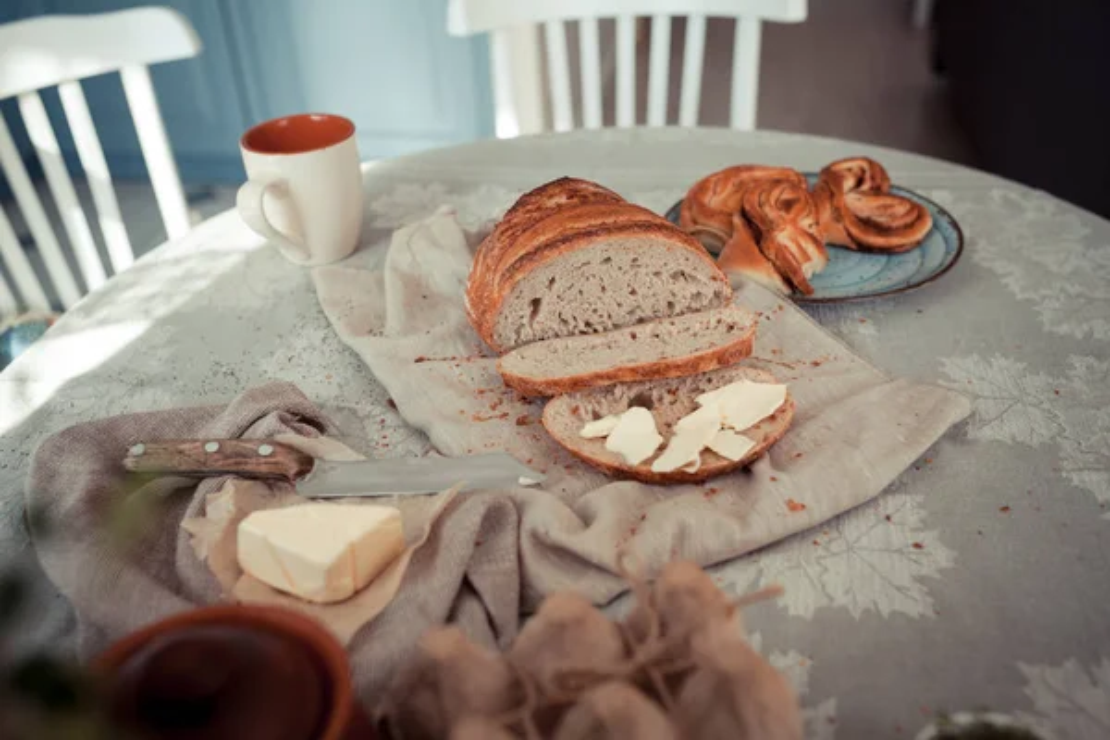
Estimate the actual length of the knife. Tell me briefly.

251 mm or so.

Can u tell how long the blue ceramic plate is
Tell me briefly.

219 mm end to end.

What's the distance to the knife from the camera position? Tell me briefly.

Roughly 796 mm from the viewpoint.

Using depth, how far is the knife at (328, 472) from the blue ceramic plate at (881, 267)? Tell me briefly.

They're about 459 mm apart.

